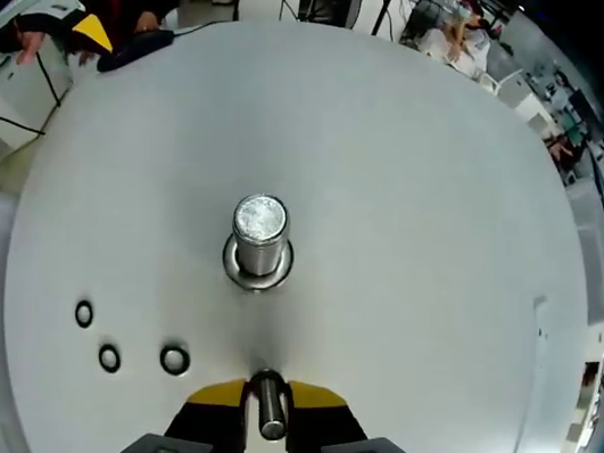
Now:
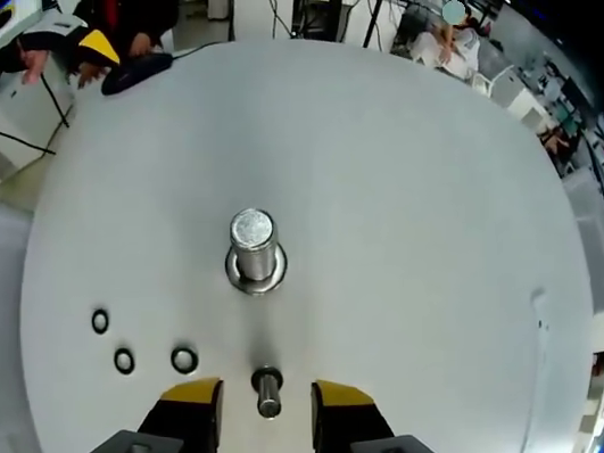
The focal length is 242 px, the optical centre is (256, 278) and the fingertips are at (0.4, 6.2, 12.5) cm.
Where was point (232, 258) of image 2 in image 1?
[231, 250]
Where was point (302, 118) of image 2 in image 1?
[309, 103]
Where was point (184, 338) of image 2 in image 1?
[175, 336]
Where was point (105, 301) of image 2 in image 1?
[90, 292]
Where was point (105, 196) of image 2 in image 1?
[94, 177]
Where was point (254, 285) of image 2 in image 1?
[254, 280]
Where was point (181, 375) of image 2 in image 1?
[171, 376]
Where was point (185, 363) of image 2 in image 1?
[176, 363]
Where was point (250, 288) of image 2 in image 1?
[250, 284]
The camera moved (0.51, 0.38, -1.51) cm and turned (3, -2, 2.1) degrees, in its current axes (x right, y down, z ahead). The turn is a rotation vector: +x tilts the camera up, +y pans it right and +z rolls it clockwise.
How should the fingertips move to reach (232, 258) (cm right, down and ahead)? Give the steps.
Same point in image 1: (231, 250)
Lens distortion: small
With the camera's turn undone = (231, 250) rotated by (-3, 2, -2.1) degrees = (239, 264)
Disparity in x = 239 - 232 = 7 px, too small to triangulate
Estimated depth ≈ 14.5 cm
Right of the camera = (x - centre x) × depth / focal length = (232 - 256) × 14.5 / 242 = -1.4 cm
Down from the camera = (y - centre y) × depth / focal length = (258 - 278) × 14.5 / 242 = -1.2 cm
Offset = (right, down, depth) - fingertips = (-1.4, -1.2, 14.5) - (0.4, 6.2, 12.5) = (-1.8, -7.4, 2.0) cm
Between the fingers? no
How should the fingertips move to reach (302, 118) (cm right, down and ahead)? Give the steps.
Same point in image 1: (309, 103)
Lens distortion: too large to triangulate
Estimated depth ≈ 18.9 cm
Right of the camera ≈ 4.3 cm
Down from the camera ≈ -15.0 cm
Offset = (right, down, depth) - fingertips = (4.3, -15.0, 18.9) - (0.4, 6.2, 12.5) = (3.9, -21.2, 6.4) cm
Between the fingers? no
